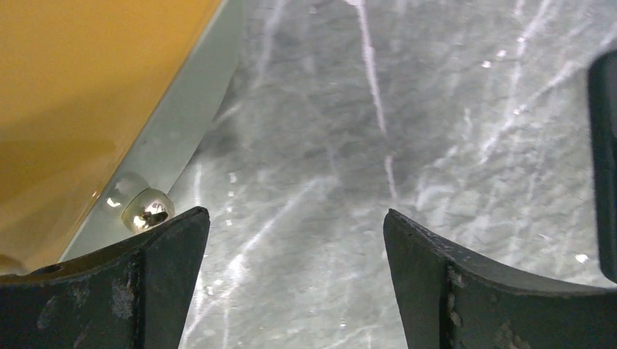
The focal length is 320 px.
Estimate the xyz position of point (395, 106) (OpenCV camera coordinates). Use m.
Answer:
(0.055, -0.044, 0.196)

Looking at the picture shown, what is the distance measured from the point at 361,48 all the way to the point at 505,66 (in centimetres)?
8.9

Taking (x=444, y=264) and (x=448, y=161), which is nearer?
(x=444, y=264)

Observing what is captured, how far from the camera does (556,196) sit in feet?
0.664

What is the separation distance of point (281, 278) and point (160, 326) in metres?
0.120

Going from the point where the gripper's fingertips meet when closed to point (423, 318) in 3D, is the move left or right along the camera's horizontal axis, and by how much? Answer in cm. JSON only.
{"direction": "right", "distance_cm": 4.2}

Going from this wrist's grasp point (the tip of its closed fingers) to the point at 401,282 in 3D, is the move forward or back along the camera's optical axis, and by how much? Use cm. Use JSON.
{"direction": "back", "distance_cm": 3.0}

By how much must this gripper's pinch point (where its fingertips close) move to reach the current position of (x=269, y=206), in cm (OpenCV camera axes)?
(-1.9, 0.2, 5.9)

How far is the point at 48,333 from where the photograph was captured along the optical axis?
0.060 m

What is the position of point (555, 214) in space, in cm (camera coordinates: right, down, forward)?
(16.3, 2.5, 20.4)

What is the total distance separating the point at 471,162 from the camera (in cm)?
20.0

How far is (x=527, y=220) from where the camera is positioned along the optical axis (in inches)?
8.09

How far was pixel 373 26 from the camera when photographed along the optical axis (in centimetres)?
18.9

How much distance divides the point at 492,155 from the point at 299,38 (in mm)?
143

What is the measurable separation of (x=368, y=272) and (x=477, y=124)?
0.391ft

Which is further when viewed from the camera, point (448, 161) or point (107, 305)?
point (448, 161)

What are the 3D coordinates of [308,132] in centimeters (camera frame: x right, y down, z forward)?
(0.1, -2.8, 20.0)

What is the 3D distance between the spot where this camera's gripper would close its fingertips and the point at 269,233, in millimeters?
68

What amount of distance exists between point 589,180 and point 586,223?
2.9 centimetres

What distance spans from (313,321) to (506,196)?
6.09 inches

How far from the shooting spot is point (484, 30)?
0.615 feet

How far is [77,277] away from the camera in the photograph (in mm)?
69

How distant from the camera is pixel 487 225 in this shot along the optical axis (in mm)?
207

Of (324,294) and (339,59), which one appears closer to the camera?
(339,59)

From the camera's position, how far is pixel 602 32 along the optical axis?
18.6 centimetres
